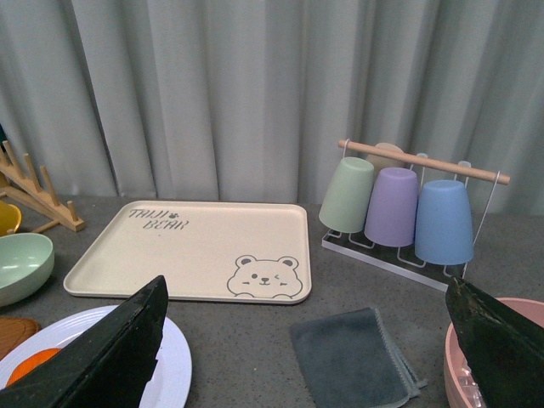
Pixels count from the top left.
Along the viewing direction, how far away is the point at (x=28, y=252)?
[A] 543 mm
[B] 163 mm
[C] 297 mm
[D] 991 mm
[A] 543 mm

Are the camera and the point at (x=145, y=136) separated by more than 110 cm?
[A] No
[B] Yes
[A] No

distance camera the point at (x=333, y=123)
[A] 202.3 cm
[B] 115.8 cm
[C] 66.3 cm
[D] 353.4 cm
[C] 66.3 cm

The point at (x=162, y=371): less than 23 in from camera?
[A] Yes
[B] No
[A] Yes

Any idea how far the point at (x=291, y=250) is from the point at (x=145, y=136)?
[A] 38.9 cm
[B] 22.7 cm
[A] 38.9 cm

